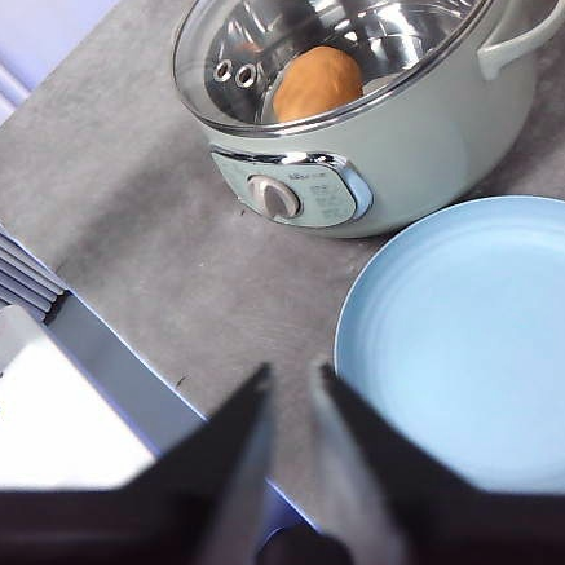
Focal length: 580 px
If the lid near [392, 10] were moved to the opposite side of the gripper, would it then be to the right of the gripper from the camera's view?
A) no
B) yes
A)
To come at the lid from its side facing away from the gripper, should you approach it from its right or left, in the camera's view?
A) right
B) left
A)
